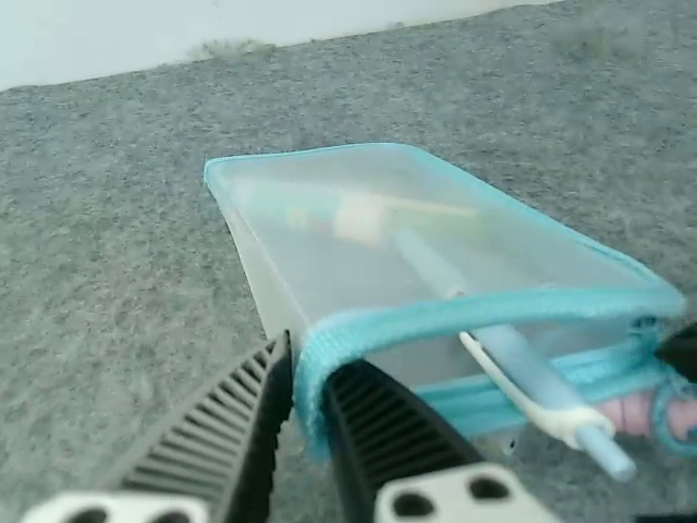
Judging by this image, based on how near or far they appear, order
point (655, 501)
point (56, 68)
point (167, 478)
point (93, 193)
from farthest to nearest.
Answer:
point (56, 68) → point (93, 193) → point (655, 501) → point (167, 478)

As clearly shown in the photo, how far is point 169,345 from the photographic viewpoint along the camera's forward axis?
20.8cm

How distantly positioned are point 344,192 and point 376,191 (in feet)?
0.048

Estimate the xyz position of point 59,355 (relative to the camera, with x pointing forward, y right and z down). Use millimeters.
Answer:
(207, -121, 38)

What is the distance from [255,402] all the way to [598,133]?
0.818 feet

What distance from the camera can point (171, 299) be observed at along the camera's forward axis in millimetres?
222

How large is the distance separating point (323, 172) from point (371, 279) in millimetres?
84

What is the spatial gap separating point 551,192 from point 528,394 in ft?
0.458

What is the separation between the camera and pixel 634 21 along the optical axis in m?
0.344

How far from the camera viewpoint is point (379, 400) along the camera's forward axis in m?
0.097

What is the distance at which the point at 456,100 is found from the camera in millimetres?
304

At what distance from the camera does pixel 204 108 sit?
31.6 centimetres

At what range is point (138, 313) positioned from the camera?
0.218 metres

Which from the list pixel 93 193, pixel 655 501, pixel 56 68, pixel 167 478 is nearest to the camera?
pixel 167 478

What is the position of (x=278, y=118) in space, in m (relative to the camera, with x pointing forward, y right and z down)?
(0.309, -0.043, -0.092)

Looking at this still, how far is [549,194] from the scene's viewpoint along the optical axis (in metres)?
0.245

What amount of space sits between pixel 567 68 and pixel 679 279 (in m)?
0.156

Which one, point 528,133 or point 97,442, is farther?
point 528,133

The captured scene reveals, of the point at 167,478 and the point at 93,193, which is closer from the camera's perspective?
the point at 167,478

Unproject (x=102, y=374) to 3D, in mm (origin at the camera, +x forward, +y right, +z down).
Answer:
(201, -99, 44)

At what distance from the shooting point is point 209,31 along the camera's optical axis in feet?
1.214

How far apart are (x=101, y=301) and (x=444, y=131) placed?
203 mm
